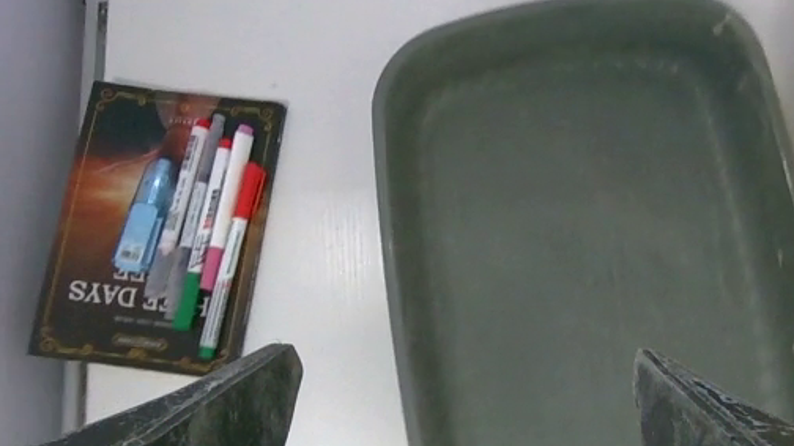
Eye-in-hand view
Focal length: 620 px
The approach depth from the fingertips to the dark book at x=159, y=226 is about 23 centimetres.
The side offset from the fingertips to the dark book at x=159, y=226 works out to 24 centimetres to the left.
